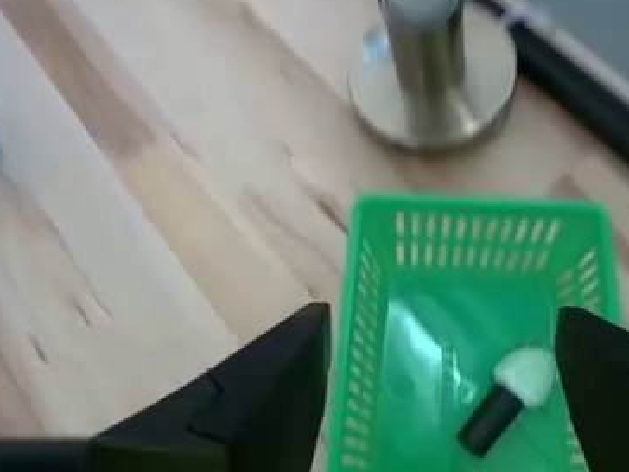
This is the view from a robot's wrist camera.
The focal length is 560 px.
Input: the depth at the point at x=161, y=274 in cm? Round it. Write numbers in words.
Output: thirty-one centimetres
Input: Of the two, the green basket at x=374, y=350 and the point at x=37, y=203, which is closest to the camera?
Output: the green basket at x=374, y=350
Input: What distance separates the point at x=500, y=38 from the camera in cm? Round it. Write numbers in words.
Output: thirty-one centimetres
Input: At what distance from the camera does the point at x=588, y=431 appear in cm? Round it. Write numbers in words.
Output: nine centimetres
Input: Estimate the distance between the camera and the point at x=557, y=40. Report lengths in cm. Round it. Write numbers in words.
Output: thirty-three centimetres
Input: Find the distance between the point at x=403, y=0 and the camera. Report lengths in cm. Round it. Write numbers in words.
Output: twenty-four centimetres
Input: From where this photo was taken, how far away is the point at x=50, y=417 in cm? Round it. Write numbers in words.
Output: twenty-nine centimetres
